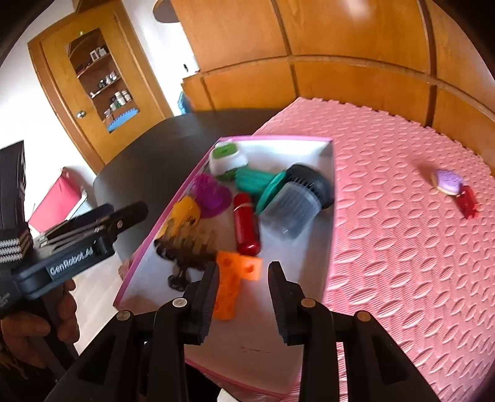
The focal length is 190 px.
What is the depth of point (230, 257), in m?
0.160
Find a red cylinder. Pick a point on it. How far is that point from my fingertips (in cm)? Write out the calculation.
Where the fingertips would meet: pixel (245, 268), depth ≈ 12.9 cm
Red cylinder: pixel (245, 223), depth ≈ 18.7 cm
Forward = object depth - fingertip depth = 18.7 - 12.9 = 5.8 cm
Right of the fingertips ≈ 0.1 cm
Down from the fingertips ≈ -2.9 cm
Straight-line distance = √(forward² + right² + down²) = √(5.8² + 0.1² + (-2.9)²) = 6.5 cm
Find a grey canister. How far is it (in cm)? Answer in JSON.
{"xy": [297, 201], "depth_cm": 16.4}
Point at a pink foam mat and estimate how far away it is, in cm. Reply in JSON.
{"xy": [402, 247], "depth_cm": 14.8}
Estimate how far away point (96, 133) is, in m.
1.240
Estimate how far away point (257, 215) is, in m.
0.188
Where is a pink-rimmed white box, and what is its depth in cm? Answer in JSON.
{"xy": [325, 247], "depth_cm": 17.3}
